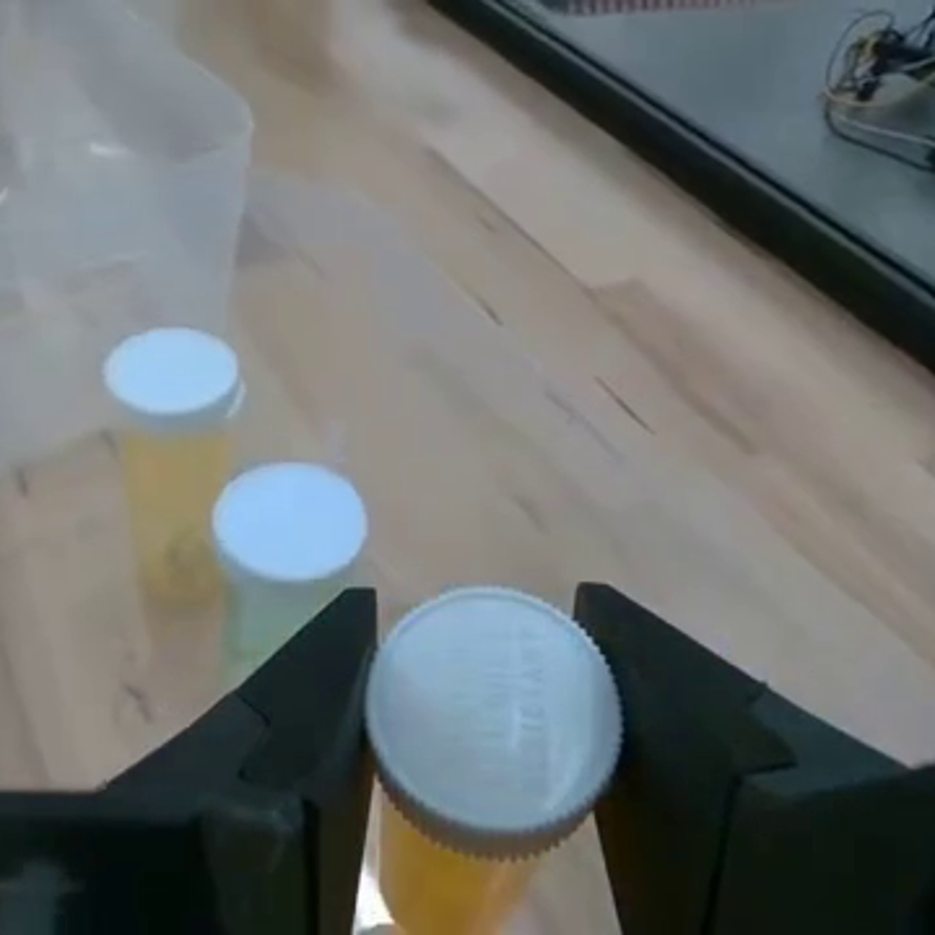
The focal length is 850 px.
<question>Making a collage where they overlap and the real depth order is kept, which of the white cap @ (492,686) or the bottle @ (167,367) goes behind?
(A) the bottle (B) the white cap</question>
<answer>A</answer>
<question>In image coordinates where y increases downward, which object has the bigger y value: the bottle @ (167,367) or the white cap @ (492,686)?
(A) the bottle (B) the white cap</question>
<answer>B</answer>
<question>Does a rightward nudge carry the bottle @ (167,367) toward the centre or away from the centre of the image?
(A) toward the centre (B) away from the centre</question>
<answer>A</answer>
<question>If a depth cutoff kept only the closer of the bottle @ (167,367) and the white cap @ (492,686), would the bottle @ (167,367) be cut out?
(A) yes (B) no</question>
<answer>A</answer>
